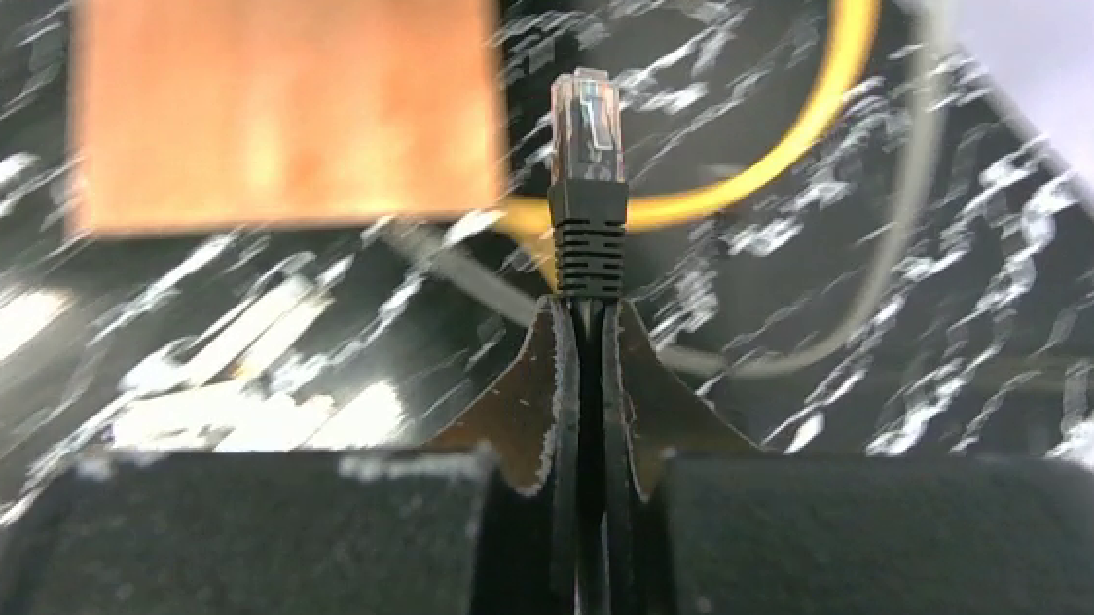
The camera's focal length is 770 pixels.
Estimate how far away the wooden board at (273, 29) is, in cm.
42.3
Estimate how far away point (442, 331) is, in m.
0.437
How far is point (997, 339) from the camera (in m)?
0.518
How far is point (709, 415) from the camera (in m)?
0.089
